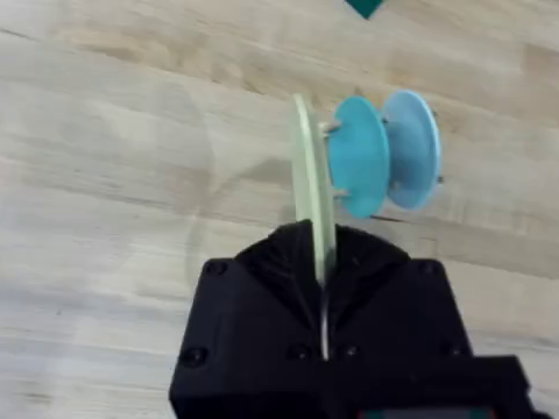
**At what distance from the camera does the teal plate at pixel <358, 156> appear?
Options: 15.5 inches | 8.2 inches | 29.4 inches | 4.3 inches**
15.5 inches

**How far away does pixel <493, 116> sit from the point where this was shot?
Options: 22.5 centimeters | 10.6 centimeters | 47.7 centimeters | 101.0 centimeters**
47.7 centimeters

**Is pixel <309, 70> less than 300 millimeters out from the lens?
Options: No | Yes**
No

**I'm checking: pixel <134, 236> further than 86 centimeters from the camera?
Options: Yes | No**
No

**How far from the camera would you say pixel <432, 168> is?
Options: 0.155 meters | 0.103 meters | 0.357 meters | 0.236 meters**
0.357 meters

